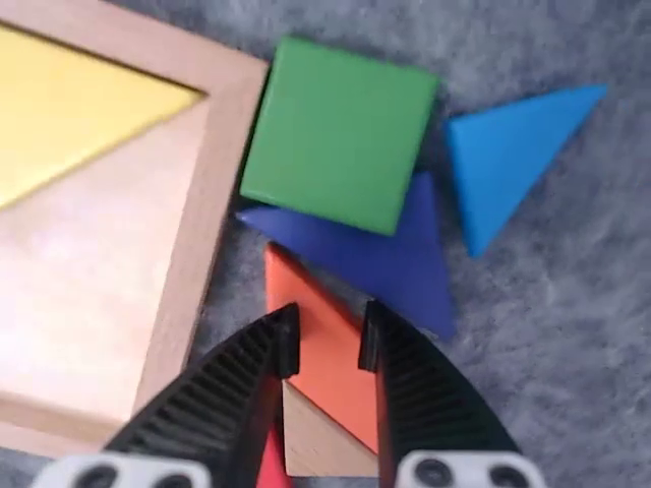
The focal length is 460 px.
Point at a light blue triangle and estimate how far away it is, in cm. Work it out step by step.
Location: (504, 153)
Opposite edges: (466, 115), (542, 173)
Span in the image = √((542 - 466)² + (173 - 115)²) = 96 px
Actual span ≈ 2.2 cm
Distance from the camera = focal length · actual span / span in the image = 460 · 2.2 / 96 = 10.5 cm
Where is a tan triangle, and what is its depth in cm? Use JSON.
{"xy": [320, 442], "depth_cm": 13.9}
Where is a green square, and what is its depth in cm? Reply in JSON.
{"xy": [341, 133], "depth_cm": 9.7}
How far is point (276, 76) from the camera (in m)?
0.10
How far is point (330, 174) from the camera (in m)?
0.10
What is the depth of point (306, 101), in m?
0.10
